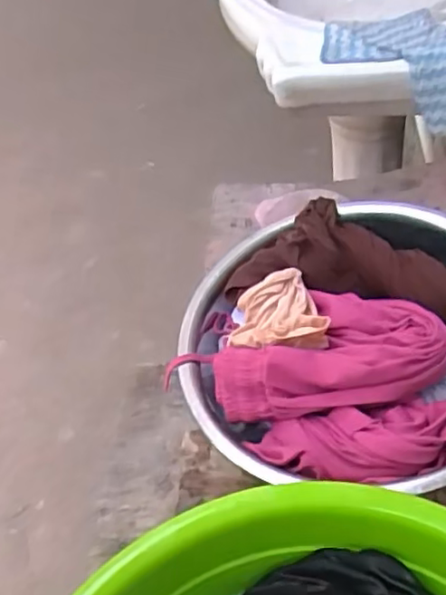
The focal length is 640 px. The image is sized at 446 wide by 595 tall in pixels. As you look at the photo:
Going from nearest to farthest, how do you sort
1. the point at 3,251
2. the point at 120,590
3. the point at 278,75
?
the point at 120,590, the point at 278,75, the point at 3,251

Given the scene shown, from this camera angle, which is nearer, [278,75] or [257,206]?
[278,75]

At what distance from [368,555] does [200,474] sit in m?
0.252

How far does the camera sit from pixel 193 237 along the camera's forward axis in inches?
68.38

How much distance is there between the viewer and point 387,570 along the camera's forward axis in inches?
17.53

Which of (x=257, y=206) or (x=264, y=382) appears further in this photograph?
(x=257, y=206)

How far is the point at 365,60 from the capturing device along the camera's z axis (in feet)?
2.289

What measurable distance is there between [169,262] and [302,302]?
1.079 meters

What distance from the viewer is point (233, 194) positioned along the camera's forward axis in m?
0.959

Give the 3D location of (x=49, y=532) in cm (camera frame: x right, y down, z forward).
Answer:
(-34.1, 46.5, 125.2)

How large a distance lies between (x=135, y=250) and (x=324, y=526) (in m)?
1.318

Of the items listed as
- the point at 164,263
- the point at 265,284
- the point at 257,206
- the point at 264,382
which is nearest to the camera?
the point at 264,382

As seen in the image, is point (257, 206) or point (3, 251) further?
point (3, 251)

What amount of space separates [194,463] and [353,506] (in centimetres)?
26.3

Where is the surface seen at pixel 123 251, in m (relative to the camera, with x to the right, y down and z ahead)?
(-0.260, -0.118, 1.714)

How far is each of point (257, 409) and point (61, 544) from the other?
0.806 meters

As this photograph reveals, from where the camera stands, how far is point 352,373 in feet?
1.874

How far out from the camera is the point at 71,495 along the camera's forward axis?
128.5 cm

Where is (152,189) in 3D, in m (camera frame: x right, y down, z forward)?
(-0.219, -0.336, 2.058)

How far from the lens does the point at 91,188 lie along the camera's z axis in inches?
81.21

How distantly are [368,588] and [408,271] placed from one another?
323 mm

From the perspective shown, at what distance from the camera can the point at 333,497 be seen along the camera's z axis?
458mm

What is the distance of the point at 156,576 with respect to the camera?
0.439 m
